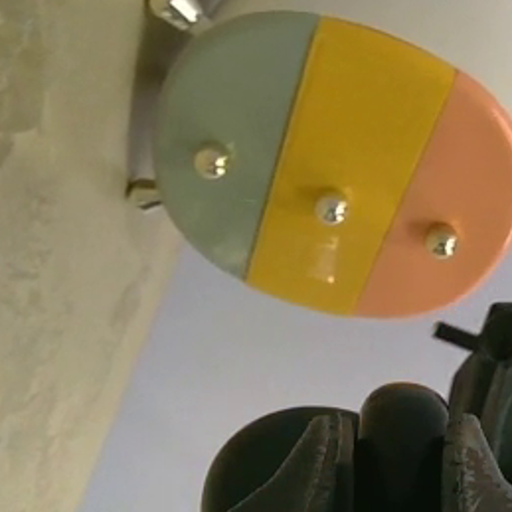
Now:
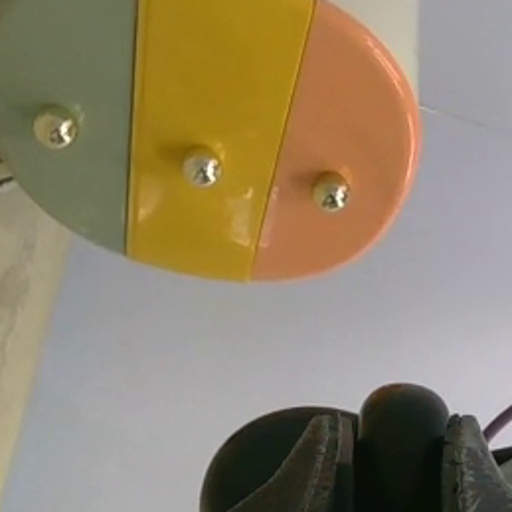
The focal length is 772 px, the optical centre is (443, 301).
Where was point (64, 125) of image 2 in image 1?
[220, 160]
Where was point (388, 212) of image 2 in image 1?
[489, 265]
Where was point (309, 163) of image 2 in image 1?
[426, 213]
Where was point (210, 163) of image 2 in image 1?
[340, 204]
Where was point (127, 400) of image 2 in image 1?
[206, 422]
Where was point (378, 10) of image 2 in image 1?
[504, 86]
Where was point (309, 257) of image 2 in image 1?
[410, 300]
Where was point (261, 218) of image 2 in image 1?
[374, 259]
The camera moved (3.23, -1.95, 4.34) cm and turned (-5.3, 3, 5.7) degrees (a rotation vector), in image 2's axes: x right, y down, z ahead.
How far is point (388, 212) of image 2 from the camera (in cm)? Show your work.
Same point in image 1: (489, 265)
Lens distortion: small
With the camera's turn undone = (489, 265) rotated by (5.3, -3, -5.7) degrees = (441, 191)
Parallax in x = 441 - 388 = 53 px
Pixels from centre = 441 - 443 = -2 px
Depth = (focal length × move right - pixels from centre × move ahead) / parallax = (772 × 3.23 - (-2) × 4.34) / 53 = (2493.56 - (-8.68)) / 53 = 2502.24 / 53 = 47.2 cm
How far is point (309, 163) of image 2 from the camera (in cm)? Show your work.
Same point in image 1: (426, 213)
Lens distortion: small
With the camera's turn undone = (426, 213) rotated by (5.3, -3, -5.7) degrees = (373, 144)
Parallax in x = 373 - 309 = 64 px
Pixels from centre = 373 - 443 = -70 px
Depth = (focal length × move right - pixels from centre × move ahead) / parallax = (772 × 3.23 - (-70) × 4.34) / 64 = (2493.56 - (-303.8)) / 64 = 2797.36 / 64 = 43.7 cm
